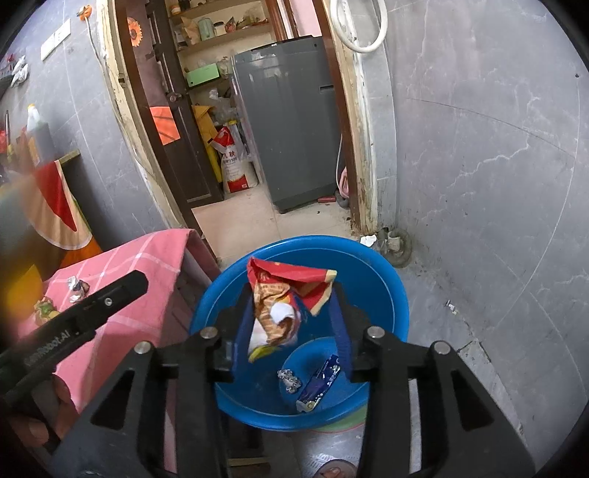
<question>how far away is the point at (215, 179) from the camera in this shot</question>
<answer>148 cm</answer>
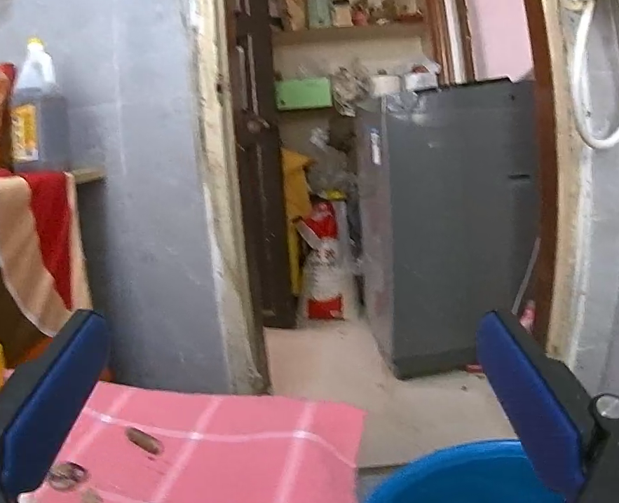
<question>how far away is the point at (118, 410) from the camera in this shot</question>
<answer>41 cm</answer>
